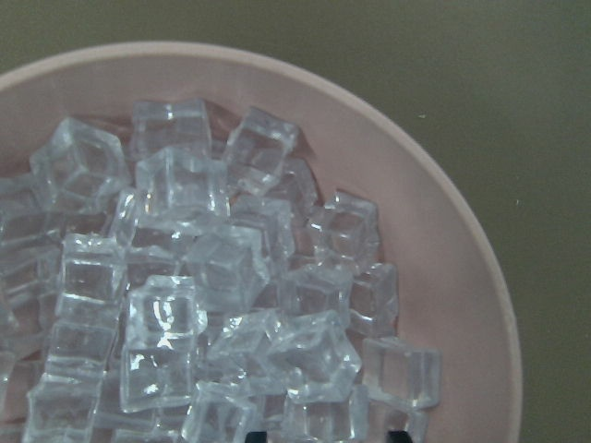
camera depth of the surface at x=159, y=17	0.21 metres.
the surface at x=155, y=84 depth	0.13 metres.
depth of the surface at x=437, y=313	0.16 metres.
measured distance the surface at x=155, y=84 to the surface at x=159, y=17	0.10 metres.
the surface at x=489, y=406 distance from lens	0.13 metres.
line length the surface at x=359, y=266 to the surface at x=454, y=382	0.05 metres.
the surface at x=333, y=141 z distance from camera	0.14 metres.
